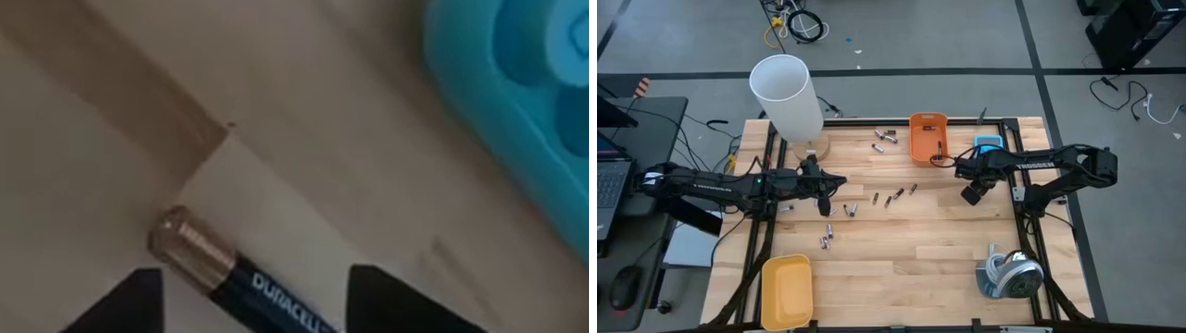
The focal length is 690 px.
At what distance from the camera does point (62, 87) appear? Use a full sentence. The estimated depth of point (62, 87) from the camera is 4.1 in.
Who is nearer to the camera, point (560, 308) or point (20, 100)? Use a full sentence. Measured from the camera, the closer of point (560, 308) and point (20, 100) is point (20, 100).
Check whether the distance from the camera to point (365, 200) is below 7.1 in. (yes/no) yes
Kindly provide the distance between point (62, 87) and point (365, 200). Tell me briefly. The 3D distance between point (62, 87) and point (365, 200) comes to 2.3 in.
distance from camera to point (164, 206)? Tell me briefly. The camera's distance to point (164, 206) comes out to 4.6 in.
In three-dimensional space, how far apart are point (20, 100) and point (270, 215)? Tell me briefly. The distance separating point (20, 100) and point (270, 215) is roughly 1.9 in.
I need the actual distance from point (164, 206) to point (560, 308), not the on-screen one. Tell me briefly. The distance of point (164, 206) from point (560, 308) is about 3.6 in.
At what distance from the camera does point (270, 215) appear? Use a full sentence. Relative to the camera, point (270, 215) sits at a depth of 5.0 in.
